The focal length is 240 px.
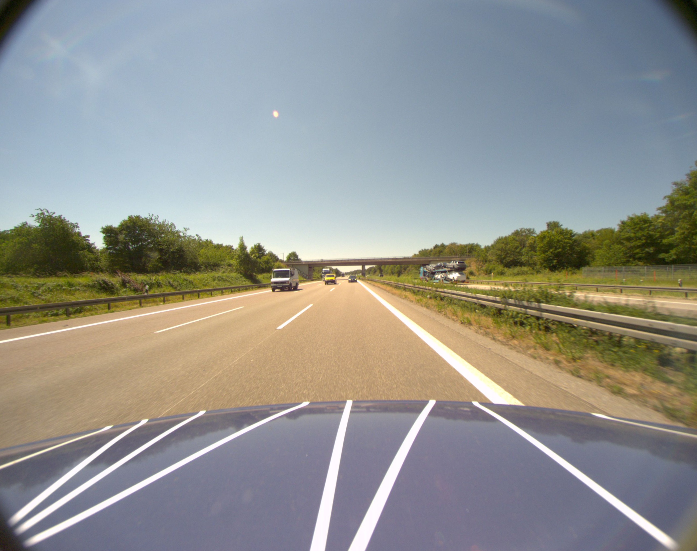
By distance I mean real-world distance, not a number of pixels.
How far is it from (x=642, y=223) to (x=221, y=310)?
3339 inches

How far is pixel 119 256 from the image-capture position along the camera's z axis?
142ft

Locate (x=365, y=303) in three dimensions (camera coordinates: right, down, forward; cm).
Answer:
(91, 143, 1389)

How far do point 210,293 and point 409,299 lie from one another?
2227 cm

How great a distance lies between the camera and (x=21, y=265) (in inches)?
1657

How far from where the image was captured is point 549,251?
5922 centimetres

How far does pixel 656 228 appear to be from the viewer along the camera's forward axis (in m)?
52.9

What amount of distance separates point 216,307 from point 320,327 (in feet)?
31.3

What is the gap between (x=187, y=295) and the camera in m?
19.6

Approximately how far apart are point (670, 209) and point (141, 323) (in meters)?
48.3

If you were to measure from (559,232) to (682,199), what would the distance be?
123 ft

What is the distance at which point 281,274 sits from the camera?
28945 mm

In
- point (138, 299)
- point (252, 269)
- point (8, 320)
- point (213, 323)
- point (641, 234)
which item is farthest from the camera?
point (641, 234)

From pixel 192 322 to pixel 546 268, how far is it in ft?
247

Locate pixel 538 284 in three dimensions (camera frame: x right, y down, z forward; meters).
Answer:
(22.69, 0.71, 29.42)

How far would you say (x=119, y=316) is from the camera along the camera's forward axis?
1228 cm

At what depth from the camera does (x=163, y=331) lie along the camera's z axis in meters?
8.29

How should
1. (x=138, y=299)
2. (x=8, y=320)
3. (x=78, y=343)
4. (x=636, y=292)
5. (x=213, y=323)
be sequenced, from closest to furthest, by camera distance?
(x=78, y=343) → (x=213, y=323) → (x=8, y=320) → (x=138, y=299) → (x=636, y=292)

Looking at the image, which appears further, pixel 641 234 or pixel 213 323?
pixel 641 234

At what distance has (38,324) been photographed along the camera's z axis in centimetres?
1039

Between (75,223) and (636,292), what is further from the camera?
(75,223)

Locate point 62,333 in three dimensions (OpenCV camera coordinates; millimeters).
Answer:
(-10005, 1911, 8514)
